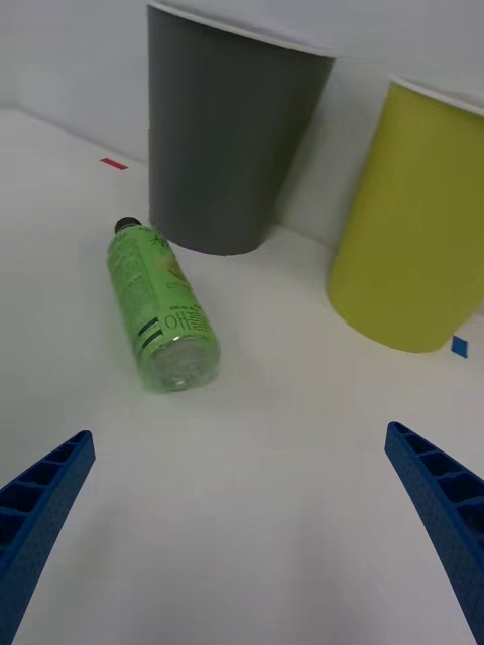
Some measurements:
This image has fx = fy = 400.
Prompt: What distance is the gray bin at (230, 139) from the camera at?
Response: 39.4 centimetres.

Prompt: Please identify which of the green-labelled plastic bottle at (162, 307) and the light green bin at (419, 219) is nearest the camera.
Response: The green-labelled plastic bottle.

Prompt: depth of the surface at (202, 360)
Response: 30.1 centimetres.

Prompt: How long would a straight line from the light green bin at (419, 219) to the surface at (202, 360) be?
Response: 22.3 centimetres.

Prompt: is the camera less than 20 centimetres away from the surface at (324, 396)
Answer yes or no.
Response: No.

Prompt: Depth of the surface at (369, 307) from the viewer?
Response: 41.6 centimetres.

